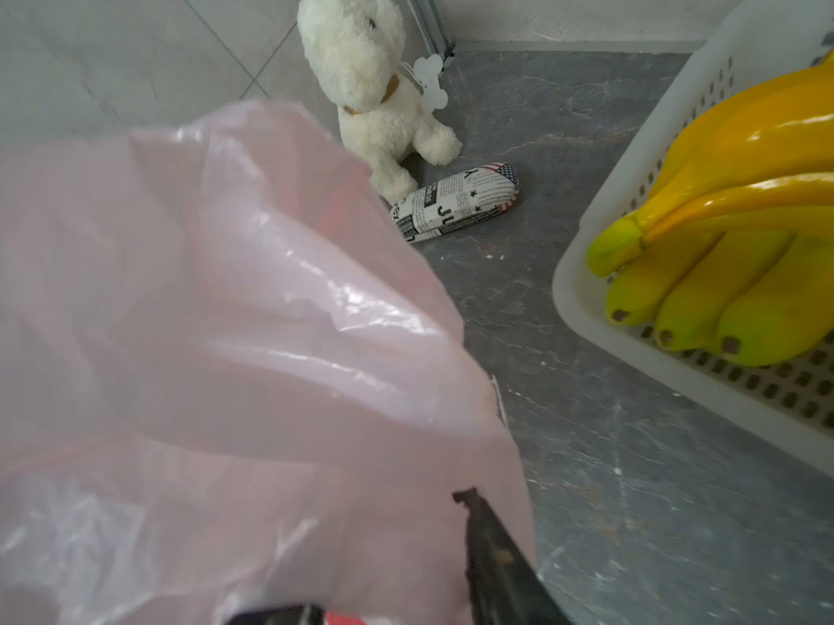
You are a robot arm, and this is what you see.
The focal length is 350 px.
What is the depth gap between the gripper fingertips and the banana at [743, 254], along the approach direction only?
A) 6 inches B) 11 inches
A
quick one: wrist camera frame, up or down for the fingers to point at the banana at [743, 254]
A) down B) up
B
Sideways distance, fingertips to the banana at [743, 254]?
A) right: 8 inches B) left: 8 inches
A
